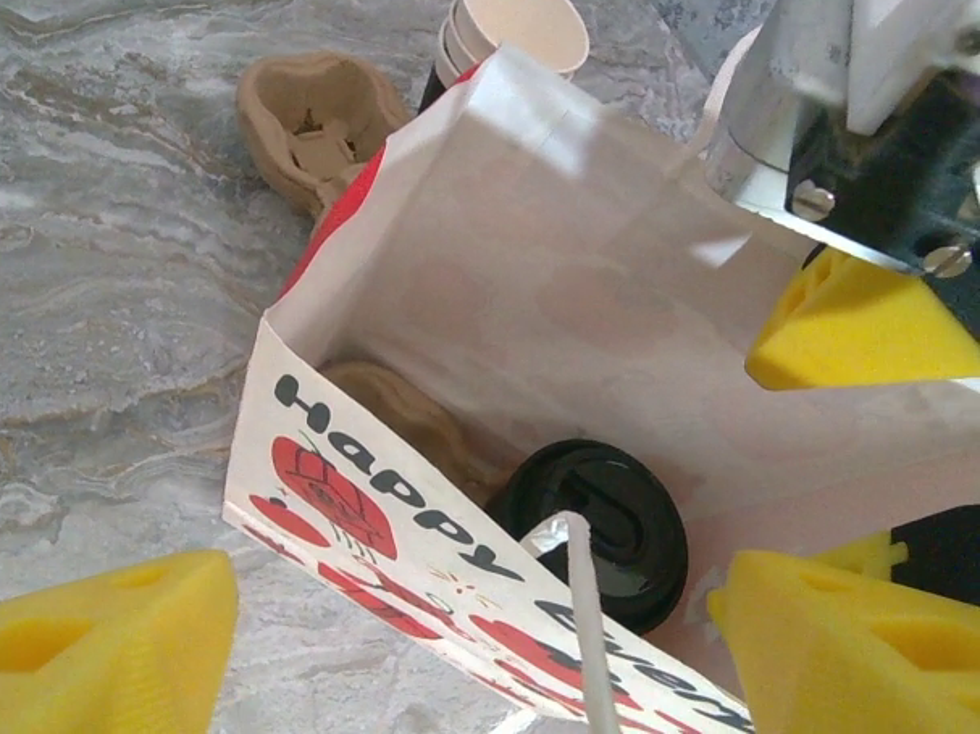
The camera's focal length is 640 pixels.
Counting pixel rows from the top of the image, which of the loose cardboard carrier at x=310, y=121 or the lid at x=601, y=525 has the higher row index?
The lid
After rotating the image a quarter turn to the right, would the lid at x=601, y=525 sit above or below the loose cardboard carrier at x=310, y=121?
Below
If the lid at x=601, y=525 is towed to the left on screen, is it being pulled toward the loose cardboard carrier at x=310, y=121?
Yes
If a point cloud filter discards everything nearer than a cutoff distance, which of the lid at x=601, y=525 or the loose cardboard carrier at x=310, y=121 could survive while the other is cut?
The loose cardboard carrier
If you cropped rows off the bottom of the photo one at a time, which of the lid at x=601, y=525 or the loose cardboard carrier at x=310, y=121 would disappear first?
The lid
